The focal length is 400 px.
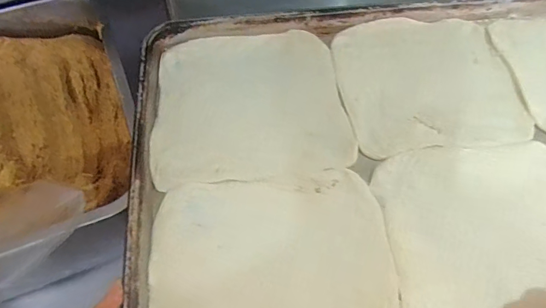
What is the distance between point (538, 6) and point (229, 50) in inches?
15.57

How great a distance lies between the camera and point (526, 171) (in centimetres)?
38.3

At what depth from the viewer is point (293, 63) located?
45.9 cm

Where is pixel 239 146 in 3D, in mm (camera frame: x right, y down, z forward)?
(-33, -8, 399)

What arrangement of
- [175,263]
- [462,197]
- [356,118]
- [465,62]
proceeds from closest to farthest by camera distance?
1. [175,263]
2. [462,197]
3. [356,118]
4. [465,62]

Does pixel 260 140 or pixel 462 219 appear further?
pixel 260 140

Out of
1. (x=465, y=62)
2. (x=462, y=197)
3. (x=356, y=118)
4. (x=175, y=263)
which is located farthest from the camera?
(x=465, y=62)

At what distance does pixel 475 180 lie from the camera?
0.375 metres

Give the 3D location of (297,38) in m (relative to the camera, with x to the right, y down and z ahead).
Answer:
(0.029, -0.138, 0.480)

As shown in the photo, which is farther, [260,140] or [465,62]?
[465,62]

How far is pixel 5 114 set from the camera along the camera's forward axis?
507 mm

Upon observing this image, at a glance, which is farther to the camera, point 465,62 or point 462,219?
point 465,62

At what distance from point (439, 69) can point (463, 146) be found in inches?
4.18

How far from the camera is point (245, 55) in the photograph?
469mm

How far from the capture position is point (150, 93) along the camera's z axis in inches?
17.06

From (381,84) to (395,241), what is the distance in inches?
7.00

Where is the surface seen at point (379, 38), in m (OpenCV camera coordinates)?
(0.126, -0.137, 0.476)

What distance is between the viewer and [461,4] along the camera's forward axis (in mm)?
488

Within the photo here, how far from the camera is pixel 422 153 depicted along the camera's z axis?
389 millimetres

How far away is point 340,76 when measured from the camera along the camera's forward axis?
1.464 feet

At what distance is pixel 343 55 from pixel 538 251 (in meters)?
0.272

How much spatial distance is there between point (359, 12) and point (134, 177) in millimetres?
324

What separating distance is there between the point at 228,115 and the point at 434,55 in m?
0.250
